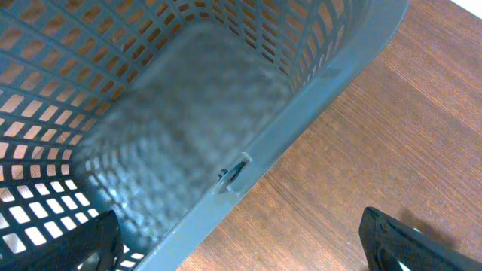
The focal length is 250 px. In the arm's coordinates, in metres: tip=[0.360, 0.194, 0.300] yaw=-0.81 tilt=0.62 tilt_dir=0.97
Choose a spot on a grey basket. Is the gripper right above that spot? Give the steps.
Grey basket: at (80, 45)
Spot straight below the gripper: (270, 185)
Gap right in the image: about -0.229 m
Gap up in the image: about 0.178 m
Image right, in the arm's axes = (cos(yaw), sin(yaw)) = (cos(-0.81), sin(-0.81)) = (0.689, -0.724)
Image up, in the arm's axes = (-sin(yaw), cos(yaw)) = (0.724, 0.689)
Move = gap right * image right + gap up * image up = -0.229 * (0.689, -0.724) + 0.178 * (0.724, 0.689) = (-0.029, 0.288) m
Goal = tip + move = (0.360, 0.194) + (-0.029, 0.288) = (0.331, 0.482) m
Distance to move = sqrt((-0.029)^2 + 0.288^2) = 0.289 m
Lined up (within 0.02 m)? 0.289 >= 0.02, so no
